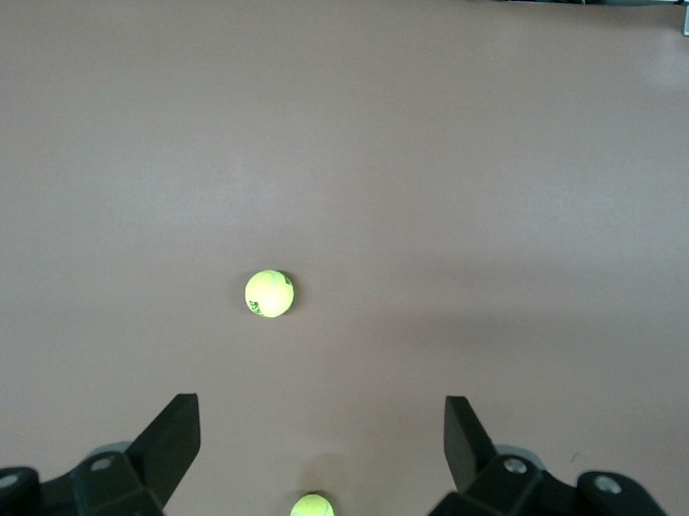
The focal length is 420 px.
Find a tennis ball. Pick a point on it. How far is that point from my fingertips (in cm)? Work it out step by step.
Where the fingertips would meet: pixel (321, 420), depth ≈ 16.4 cm
Tennis ball: pixel (269, 287), depth ≈ 58.2 cm
Ahead = object depth - fingertip depth = 58.2 - 16.4 = 41.8 cm
Right of the fingertips ≈ -9.9 cm
Down from the fingertips ≈ -2.7 cm
Straight-line distance = √(ahead² + right² + down²) = √(41.8² + (-9.9)² + (-2.7)²) = 43.0 cm
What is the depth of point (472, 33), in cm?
60.1
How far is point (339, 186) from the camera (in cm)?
62.0
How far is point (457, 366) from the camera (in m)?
0.645
